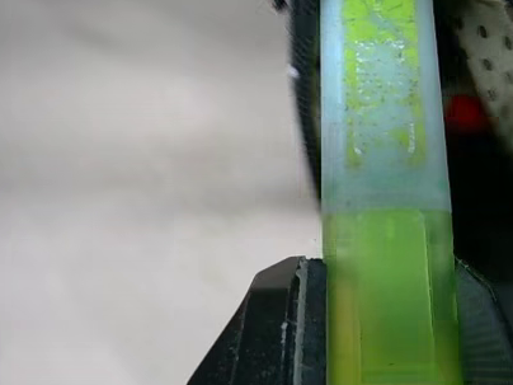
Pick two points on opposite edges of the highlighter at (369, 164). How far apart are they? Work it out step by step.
Actual size ≈ 2.4 cm
Edges: (321, 166), (446, 162)
Apparent size = sqrt((446 - 321)^2 + (166 - 162)^2) = 125 px
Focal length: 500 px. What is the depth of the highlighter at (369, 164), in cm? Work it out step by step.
Distance from the camera = focal length * actual size / apparent size = 500 * 2.4 / 125 = 9.6 cm
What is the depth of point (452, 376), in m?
0.08
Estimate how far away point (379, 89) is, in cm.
9.8
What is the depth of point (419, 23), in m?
0.10
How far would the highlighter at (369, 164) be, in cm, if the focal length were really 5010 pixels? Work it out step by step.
Distance from the camera = focal length * actual size / apparent size = 5010 * 2.4 / 125 = 96.2 cm
